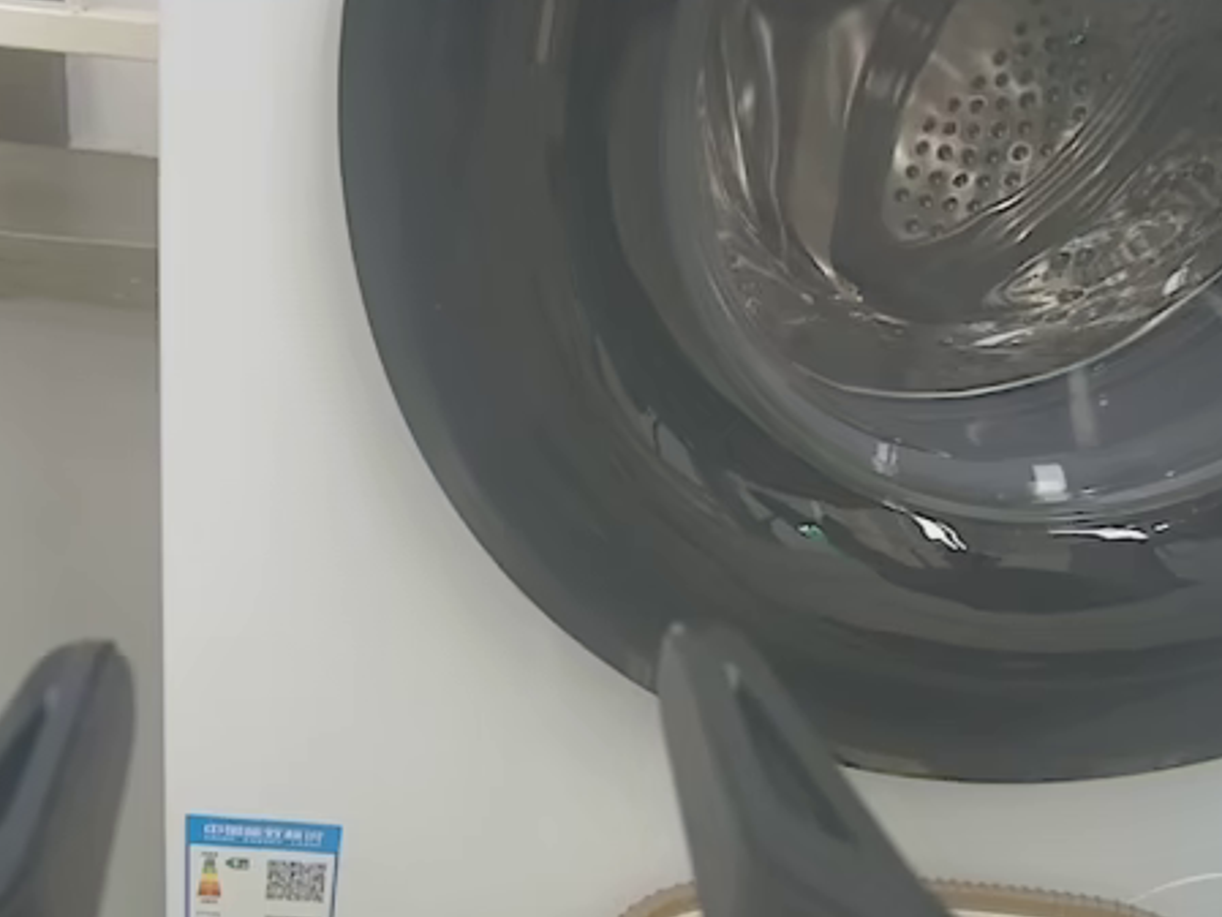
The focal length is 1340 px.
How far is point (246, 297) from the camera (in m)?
0.413
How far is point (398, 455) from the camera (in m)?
0.440
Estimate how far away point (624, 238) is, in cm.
41.5
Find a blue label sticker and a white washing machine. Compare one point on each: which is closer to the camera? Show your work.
Blue label sticker: at (259, 863), depth ≈ 53.6 cm
White washing machine: at (1095, 1), depth ≈ 42.4 cm
Compare the depths: 42.4 < 53.6
Closer: white washing machine
